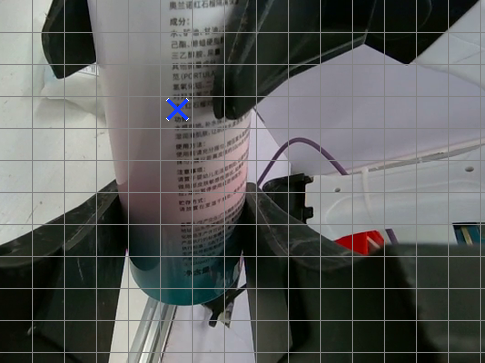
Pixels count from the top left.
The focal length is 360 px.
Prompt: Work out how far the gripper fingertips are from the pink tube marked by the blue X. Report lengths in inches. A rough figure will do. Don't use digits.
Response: Three inches

